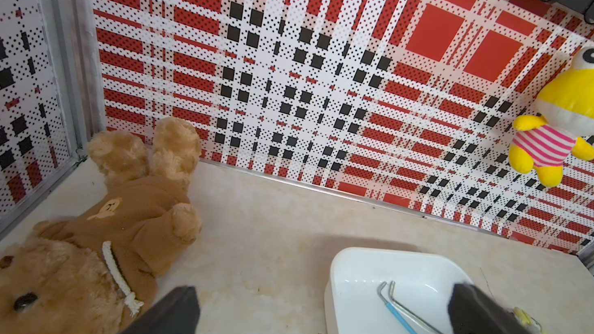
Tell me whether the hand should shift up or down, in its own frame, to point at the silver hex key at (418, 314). It's down.
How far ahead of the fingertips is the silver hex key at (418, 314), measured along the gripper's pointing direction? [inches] 8.4 in.
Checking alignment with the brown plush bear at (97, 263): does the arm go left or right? Hmm, left.
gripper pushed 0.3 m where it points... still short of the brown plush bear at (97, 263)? no
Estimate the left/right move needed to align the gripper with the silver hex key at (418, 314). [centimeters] Maybe 15.7 cm to the right.
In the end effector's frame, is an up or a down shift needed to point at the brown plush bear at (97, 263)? The gripper should go down.
